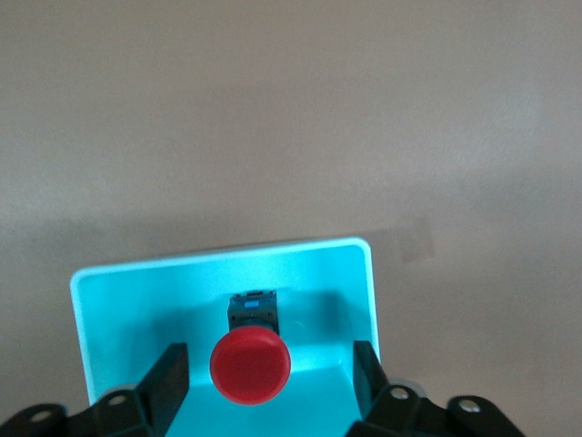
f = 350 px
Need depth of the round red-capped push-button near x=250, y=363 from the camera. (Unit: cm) Roughly 16.1cm.
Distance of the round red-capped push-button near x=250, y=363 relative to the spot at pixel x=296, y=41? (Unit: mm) Roughly 196mm.
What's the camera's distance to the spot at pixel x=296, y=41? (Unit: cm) That's 22.9cm.
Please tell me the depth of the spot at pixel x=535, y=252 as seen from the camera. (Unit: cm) The camera is 25.2cm from the spot at pixel x=535, y=252.
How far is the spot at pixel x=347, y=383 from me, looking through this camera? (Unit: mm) It's about 224mm away.
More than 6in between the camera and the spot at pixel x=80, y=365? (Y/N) Y
